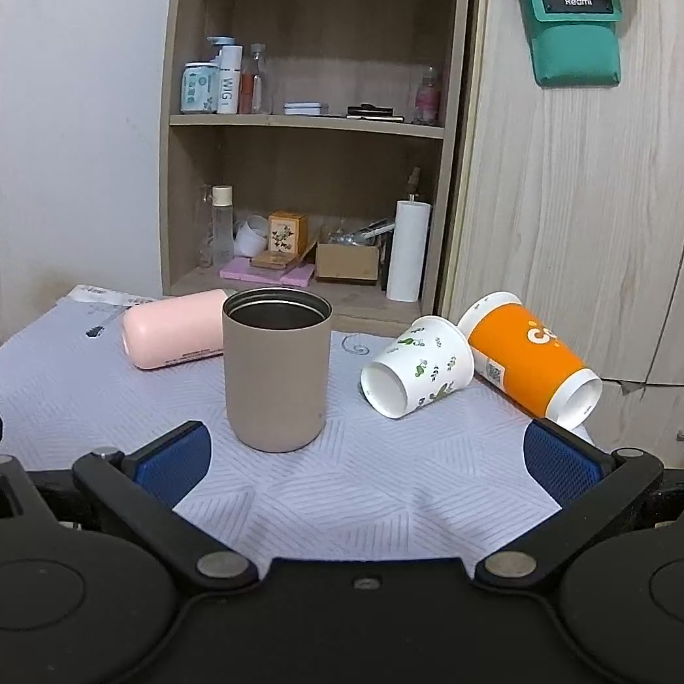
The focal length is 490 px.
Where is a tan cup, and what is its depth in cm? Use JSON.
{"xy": [285, 393], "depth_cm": 31.6}
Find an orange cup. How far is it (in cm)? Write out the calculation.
Position in the image: (518, 352)
Edges: (501, 389), (555, 335)
Apparent size = √((555 − 501)² + (389 − 335)²) = 76 px
True size ≈ 6.8 cm
Depth = focal length × true size / apparent size = 490 × 6.8 / 76 = 43.8 cm
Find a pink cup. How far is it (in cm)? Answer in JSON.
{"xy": [169, 331], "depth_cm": 41.3}
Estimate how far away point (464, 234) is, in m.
0.701
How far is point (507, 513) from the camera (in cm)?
29.8
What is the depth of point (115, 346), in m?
0.448
